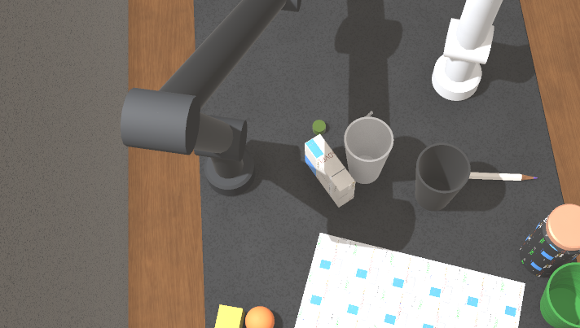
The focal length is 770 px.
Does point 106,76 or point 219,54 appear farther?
point 106,76

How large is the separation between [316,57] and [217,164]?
270 mm

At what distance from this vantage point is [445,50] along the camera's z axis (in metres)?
1.081

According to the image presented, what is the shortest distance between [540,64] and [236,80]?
1.124 m

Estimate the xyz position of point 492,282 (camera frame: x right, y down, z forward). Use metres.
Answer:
(0.284, 0.167, 1.080)

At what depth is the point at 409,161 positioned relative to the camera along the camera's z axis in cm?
115.4

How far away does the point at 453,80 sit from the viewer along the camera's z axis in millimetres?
1163

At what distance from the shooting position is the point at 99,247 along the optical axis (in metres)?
1.624

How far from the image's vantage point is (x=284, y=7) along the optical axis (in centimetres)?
97.9

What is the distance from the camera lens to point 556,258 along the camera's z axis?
3.245 ft

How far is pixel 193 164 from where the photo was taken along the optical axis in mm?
1970

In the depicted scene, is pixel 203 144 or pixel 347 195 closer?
pixel 203 144

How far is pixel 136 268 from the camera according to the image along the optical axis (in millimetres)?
1873

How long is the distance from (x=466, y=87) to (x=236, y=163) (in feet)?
1.200

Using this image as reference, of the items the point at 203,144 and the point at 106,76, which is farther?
the point at 106,76

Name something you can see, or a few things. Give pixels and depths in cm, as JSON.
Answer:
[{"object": "cup", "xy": [577, 297], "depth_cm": 106.4}, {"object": "jar", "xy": [557, 239], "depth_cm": 95.2}, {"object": "ball", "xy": [260, 321], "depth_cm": 103.2}]

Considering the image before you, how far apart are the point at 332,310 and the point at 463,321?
0.181 metres

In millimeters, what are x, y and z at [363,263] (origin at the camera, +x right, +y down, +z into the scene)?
(105, 141, 1097)
